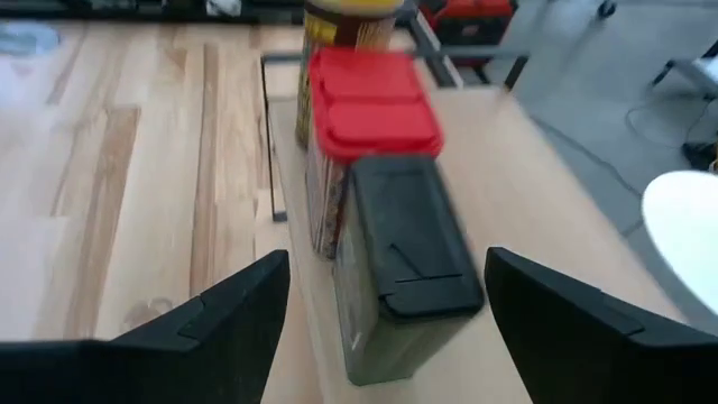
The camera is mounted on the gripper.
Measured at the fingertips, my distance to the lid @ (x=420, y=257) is 0.010 metres.
